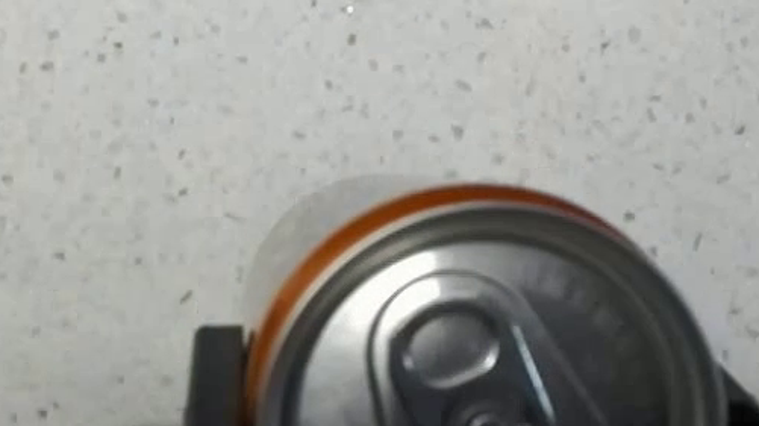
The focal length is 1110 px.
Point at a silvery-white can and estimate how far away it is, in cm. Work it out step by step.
Pixel: (488, 408)
Endpoints: (248, 388), (724, 418)
Apparent size = sqrt((724 - 248)^2 + (418 - 388)^2) = 477 px
Actual size ≈ 5.8 cm
Depth = focal length * actual size / apparent size = 1110 * 5.8 / 477 = 13.5 cm
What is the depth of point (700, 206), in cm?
24.9
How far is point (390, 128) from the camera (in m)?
0.25
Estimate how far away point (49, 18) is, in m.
0.24
